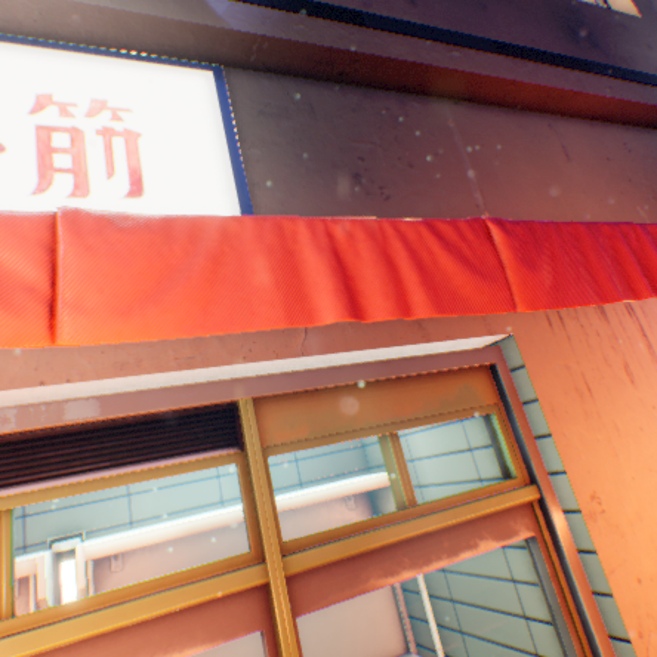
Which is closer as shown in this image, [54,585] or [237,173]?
[237,173]

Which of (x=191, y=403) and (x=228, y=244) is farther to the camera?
(x=191, y=403)

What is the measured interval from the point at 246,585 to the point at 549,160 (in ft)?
13.4

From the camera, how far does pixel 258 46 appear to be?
2.96 metres

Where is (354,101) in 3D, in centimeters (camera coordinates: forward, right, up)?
(347, 18, 169)

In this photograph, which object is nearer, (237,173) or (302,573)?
(302,573)

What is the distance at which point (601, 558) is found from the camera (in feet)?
8.46

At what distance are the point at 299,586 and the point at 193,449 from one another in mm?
738

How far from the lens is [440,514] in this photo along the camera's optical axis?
2.43 metres

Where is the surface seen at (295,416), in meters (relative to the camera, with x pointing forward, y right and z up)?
(2.31, -0.17, -0.42)

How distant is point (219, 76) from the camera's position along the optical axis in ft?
9.60

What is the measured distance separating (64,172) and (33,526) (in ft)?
7.92

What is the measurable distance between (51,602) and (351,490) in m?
2.02

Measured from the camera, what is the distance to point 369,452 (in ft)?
14.3

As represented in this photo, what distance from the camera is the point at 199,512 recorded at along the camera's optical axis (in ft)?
11.9

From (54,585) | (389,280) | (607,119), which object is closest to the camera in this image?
(389,280)

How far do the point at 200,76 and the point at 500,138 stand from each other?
8.41 feet

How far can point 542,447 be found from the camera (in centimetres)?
278

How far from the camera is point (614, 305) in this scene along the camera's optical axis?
3398 mm

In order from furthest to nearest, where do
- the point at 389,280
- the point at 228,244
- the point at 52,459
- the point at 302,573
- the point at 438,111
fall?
the point at 438,111, the point at 302,573, the point at 52,459, the point at 389,280, the point at 228,244

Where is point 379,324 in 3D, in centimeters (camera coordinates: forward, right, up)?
(249, 25, 2)

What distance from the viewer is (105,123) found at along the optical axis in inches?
96.6

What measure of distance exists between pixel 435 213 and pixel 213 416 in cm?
217
